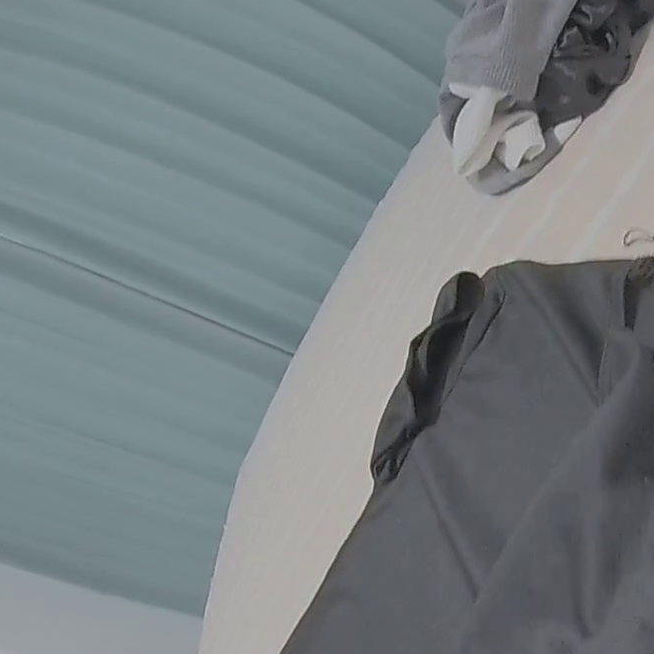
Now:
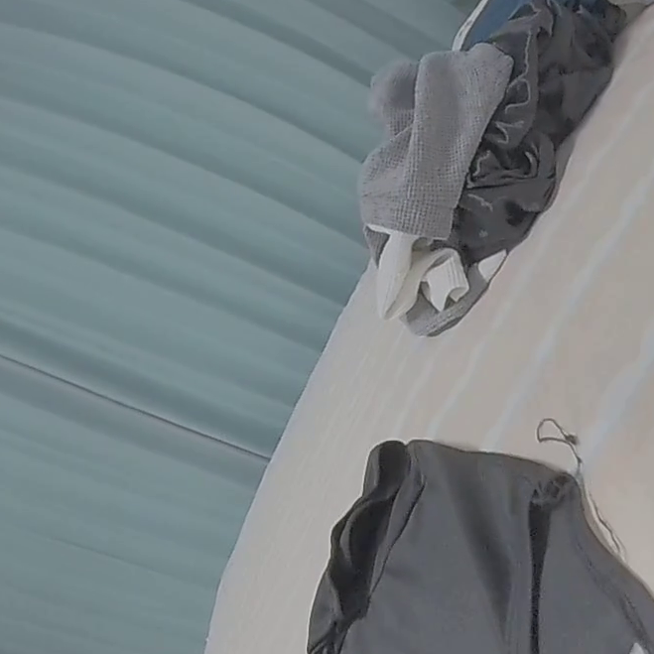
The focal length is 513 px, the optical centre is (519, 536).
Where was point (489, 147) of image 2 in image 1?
[575, 24]
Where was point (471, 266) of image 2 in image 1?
[548, 129]
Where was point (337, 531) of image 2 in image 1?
[415, 344]
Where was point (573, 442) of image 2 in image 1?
out of view
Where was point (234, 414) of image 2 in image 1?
[259, 309]
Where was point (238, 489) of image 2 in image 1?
[260, 384]
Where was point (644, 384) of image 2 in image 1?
out of view
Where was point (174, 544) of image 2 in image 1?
[193, 438]
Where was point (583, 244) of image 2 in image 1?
out of view
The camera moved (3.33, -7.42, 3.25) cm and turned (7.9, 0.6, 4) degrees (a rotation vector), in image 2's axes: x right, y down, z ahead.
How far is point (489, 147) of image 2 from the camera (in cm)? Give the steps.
Same point in image 1: (575, 24)
Lens distortion: too large to triangulate
Estimated depth ≈ 29.7 cm
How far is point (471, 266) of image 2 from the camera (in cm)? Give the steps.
Same point in image 1: (548, 129)
Lens distortion: too large to triangulate
Estimated depth ≈ 34.5 cm
